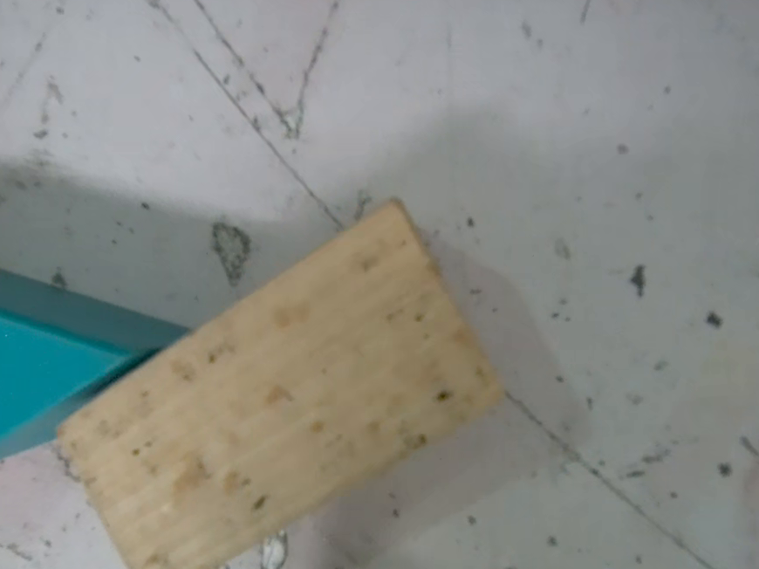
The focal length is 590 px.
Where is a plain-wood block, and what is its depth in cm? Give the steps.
Location: (338, 370)
Endpoints: (93, 505), (451, 299)
Size in the image = √((451 − 93)² + (505 − 299)²) = 413 px
True size ≈ 5.9 cm
Distance from the camera = focal length × true size / size in the image = 590 × 5.9 / 413 = 8.4 cm
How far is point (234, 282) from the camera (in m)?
0.112
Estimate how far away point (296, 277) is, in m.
0.080
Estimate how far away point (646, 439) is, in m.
0.102
